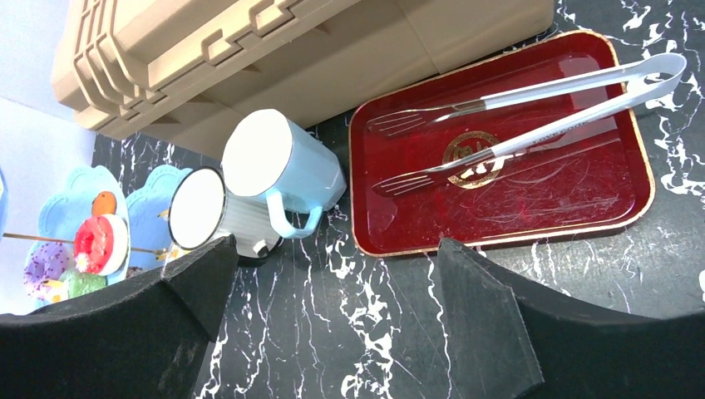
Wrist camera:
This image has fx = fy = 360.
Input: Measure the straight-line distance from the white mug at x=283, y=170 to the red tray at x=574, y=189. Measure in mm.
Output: 234 mm
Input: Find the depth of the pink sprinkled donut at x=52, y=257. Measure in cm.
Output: 42.3 cm
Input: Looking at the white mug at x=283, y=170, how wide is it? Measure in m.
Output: 0.075 m
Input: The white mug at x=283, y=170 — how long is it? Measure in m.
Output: 0.117 m
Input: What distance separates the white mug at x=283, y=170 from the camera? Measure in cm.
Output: 29.8 cm
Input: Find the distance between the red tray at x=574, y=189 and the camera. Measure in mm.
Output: 284 mm
